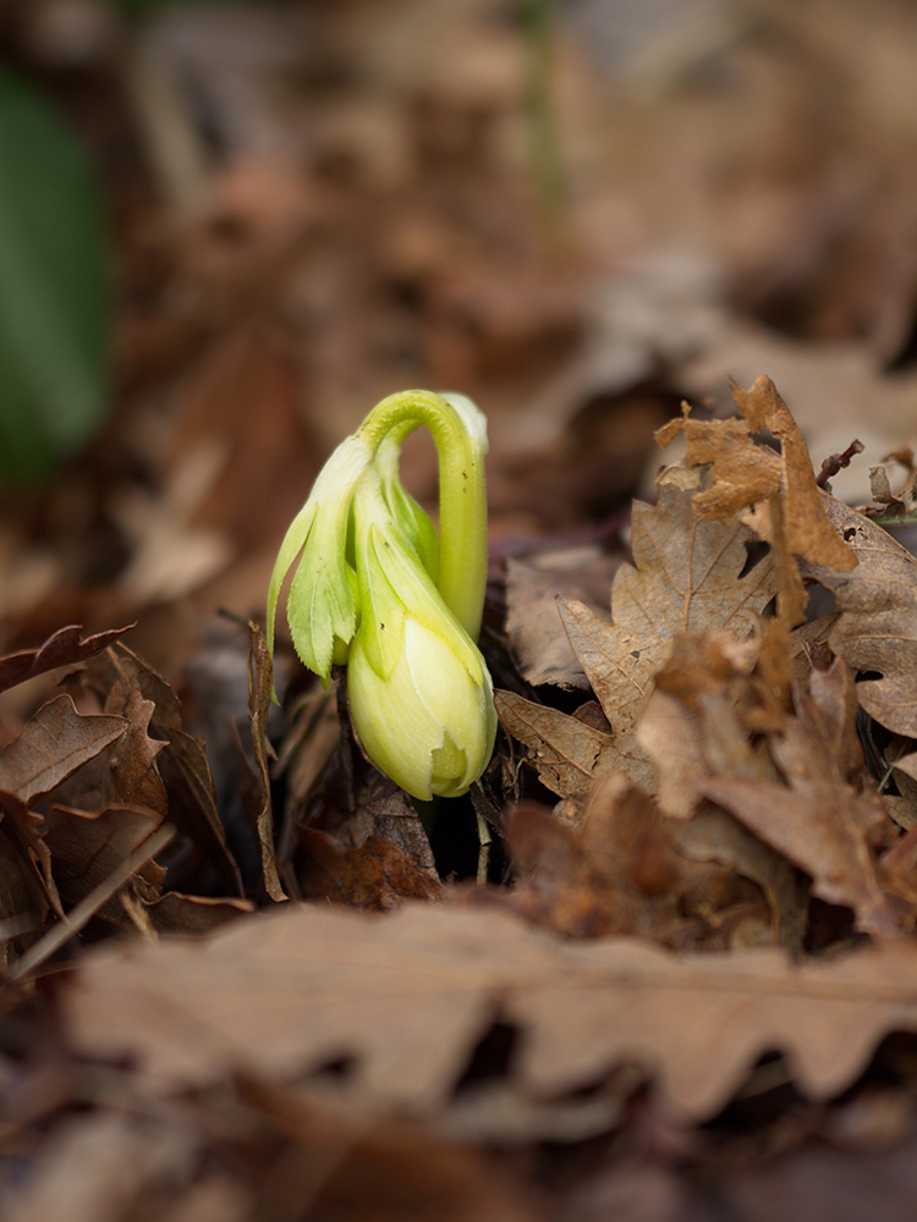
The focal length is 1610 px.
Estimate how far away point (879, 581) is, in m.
0.20
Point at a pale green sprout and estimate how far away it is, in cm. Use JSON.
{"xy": [400, 593], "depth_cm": 20.0}
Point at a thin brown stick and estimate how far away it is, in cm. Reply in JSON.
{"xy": [92, 903], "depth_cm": 19.4}
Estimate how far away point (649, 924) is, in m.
0.18
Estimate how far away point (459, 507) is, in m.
0.21
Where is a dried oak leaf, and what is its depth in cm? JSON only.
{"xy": [643, 633], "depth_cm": 21.0}
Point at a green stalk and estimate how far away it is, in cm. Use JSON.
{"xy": [451, 493], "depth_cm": 20.8}
